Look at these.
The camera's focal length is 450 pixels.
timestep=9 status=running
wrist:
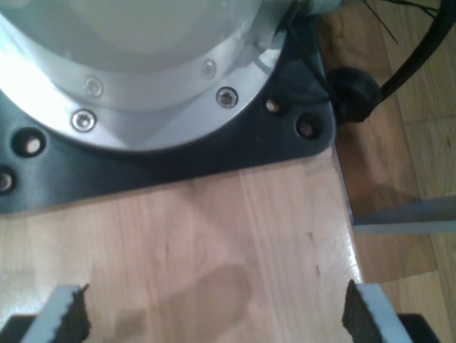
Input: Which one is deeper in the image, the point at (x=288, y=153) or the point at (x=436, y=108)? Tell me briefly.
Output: The more distant is the point at (x=436, y=108).
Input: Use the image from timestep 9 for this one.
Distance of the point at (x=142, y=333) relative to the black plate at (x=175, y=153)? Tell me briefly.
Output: My estimate is 0.069 m.
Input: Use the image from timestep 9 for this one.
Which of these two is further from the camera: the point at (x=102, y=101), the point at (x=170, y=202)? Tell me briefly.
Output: The point at (x=170, y=202) is the more distant one.
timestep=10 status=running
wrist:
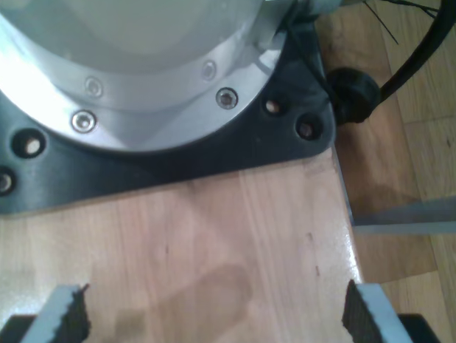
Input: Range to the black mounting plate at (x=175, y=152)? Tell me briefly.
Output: Roughly 0.164 m from the viewpoint.
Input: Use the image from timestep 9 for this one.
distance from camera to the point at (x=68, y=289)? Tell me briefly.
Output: I'd estimate 0.121 m.
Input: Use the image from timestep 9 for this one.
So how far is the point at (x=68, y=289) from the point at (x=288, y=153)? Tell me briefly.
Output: Approximately 0.097 m.
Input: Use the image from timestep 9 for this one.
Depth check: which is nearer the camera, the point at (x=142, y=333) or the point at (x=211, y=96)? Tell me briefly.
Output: That's the point at (x=211, y=96).
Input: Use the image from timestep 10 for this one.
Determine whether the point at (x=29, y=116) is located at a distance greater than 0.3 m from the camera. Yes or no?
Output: No
